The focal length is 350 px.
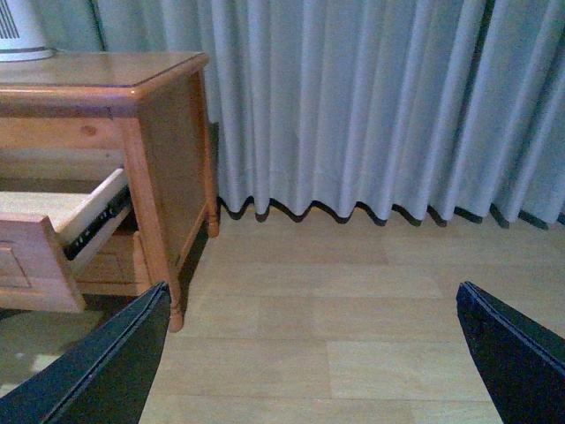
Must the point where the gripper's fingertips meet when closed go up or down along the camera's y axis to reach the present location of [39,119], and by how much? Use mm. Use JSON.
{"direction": "up", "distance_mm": 155}

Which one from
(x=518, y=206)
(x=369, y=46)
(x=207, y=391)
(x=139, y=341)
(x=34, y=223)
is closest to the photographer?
(x=139, y=341)

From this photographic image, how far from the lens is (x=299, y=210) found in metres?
1.099

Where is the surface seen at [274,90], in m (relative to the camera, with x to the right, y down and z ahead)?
(-0.021, -0.336, 0.938)

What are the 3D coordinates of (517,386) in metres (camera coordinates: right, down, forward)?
(0.053, 0.038, 0.078)

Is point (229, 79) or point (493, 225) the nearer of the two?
point (229, 79)

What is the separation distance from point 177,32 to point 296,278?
2.246ft

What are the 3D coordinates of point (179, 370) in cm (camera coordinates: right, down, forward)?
(-19.7, 29.6, 66.9)

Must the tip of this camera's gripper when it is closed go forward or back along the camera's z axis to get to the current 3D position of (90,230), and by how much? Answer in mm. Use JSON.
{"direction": "forward", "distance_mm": 389}

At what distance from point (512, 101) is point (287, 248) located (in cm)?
70.4

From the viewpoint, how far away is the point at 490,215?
1160 millimetres

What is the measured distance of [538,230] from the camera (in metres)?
1.080

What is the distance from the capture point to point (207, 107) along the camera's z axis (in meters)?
0.945

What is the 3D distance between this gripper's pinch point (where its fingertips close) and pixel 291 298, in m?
0.759

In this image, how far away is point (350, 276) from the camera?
912 millimetres

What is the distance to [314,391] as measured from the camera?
63.7cm

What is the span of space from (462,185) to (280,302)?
68.3 centimetres

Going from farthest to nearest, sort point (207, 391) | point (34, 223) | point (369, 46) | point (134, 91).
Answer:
point (369, 46), point (207, 391), point (134, 91), point (34, 223)

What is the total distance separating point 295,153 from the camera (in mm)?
1019

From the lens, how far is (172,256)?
63.6 centimetres

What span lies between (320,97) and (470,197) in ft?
1.871

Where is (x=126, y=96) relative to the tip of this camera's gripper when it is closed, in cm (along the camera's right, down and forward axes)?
(-21.6, -18.2, 36.6)

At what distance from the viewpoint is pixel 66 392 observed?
61mm

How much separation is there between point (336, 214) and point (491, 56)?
1.946 ft

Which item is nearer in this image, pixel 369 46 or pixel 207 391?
pixel 207 391

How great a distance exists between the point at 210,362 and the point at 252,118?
0.626 m
